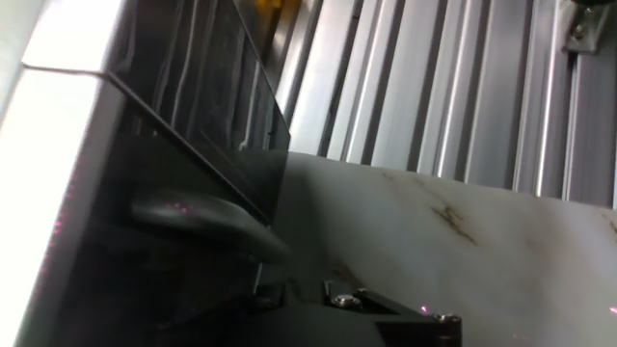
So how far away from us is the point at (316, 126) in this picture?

40 cm

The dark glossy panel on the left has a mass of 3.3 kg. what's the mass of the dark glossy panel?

The dark glossy panel has a mass of 3.3 kg.

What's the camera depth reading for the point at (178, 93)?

16 cm

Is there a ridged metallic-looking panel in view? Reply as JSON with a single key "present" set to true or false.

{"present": true}

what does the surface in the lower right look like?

It's a pale, marble-look surface with brownish veins.

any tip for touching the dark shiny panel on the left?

Gently, avoid scratching the glossy face.

